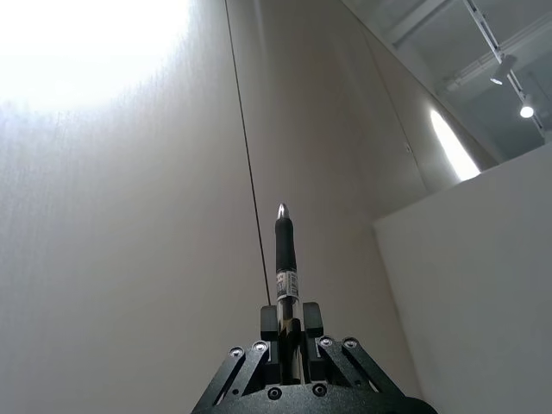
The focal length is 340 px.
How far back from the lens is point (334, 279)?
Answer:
68.6 centimeters
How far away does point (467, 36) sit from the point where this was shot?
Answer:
302.1 centimeters
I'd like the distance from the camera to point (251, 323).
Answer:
50.8 centimeters
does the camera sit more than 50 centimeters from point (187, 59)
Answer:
yep
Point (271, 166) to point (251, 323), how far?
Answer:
32.7 centimeters
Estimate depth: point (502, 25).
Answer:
293.1 centimeters
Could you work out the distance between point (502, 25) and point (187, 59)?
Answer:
334.7 centimeters
